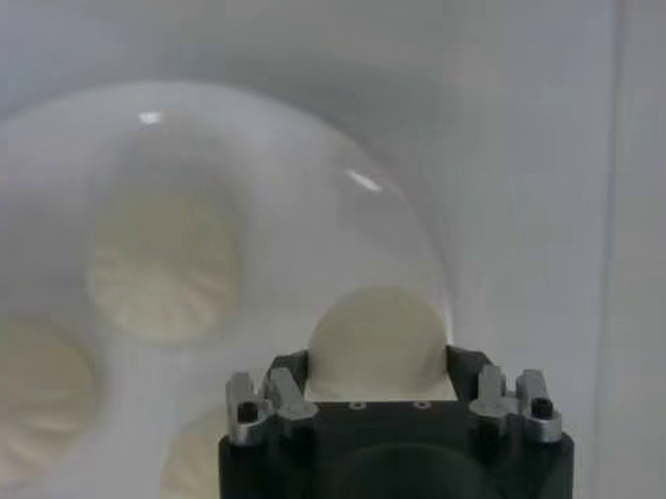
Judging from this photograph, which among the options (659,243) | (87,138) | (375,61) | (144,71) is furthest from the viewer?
(659,243)

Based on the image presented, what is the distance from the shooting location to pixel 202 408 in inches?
10.50

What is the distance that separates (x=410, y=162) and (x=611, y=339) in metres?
0.238

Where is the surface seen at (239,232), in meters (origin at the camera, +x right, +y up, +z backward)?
(-0.055, 0.010, -0.270)

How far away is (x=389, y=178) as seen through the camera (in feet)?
0.912

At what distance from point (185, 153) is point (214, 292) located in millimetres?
80

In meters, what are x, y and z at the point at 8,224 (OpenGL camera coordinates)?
(-0.161, 0.012, -0.230)

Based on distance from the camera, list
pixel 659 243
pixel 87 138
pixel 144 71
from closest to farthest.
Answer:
pixel 87 138
pixel 144 71
pixel 659 243

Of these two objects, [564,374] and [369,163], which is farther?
[564,374]

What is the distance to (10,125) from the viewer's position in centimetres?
21.9

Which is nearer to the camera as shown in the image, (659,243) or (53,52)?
(53,52)

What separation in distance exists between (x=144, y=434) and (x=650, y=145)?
44.8 centimetres

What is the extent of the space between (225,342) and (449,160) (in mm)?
195

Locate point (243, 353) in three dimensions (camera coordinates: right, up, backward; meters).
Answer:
(-0.054, -0.063, -0.273)

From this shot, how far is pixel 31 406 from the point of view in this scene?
0.786 feet

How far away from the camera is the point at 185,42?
0.867 ft

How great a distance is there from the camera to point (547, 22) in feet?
1.115

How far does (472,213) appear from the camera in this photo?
323 millimetres

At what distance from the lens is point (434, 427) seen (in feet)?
0.486

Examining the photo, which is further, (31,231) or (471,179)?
(471,179)

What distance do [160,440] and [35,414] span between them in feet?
0.211

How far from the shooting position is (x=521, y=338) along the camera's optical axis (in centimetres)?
33.8

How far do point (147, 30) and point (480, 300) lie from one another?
0.908 ft
